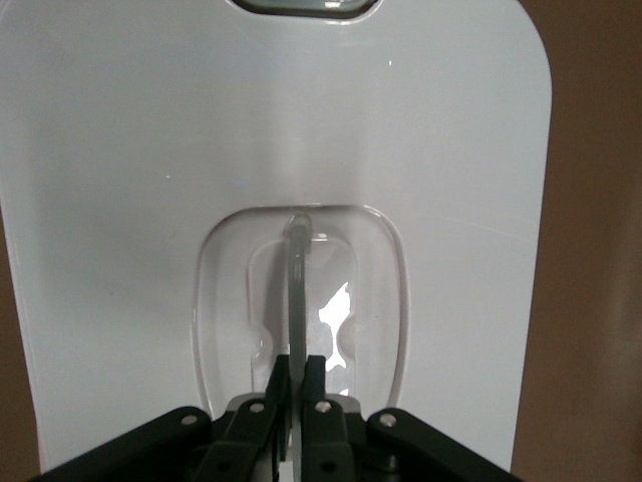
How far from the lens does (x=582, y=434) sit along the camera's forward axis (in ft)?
1.496

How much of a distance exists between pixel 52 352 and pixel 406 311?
0.171 m

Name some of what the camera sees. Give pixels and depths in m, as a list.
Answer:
- thin handle (296,291): 0.166 m

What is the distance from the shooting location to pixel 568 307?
41.7cm

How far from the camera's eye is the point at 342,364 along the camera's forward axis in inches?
8.09

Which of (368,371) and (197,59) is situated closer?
(197,59)

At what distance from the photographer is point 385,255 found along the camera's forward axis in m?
0.198

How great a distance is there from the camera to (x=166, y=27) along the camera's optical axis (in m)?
0.158

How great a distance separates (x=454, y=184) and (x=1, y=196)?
20.2 centimetres

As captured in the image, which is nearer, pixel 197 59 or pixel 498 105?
pixel 197 59

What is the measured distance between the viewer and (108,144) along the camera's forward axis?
16.1cm

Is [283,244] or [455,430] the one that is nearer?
[283,244]

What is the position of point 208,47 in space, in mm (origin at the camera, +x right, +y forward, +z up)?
(-49, 162, 83)

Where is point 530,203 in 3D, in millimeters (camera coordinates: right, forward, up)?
(109, 204, 22)

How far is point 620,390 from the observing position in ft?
1.490

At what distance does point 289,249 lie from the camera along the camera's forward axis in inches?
7.01

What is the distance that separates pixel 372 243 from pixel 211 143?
89 millimetres
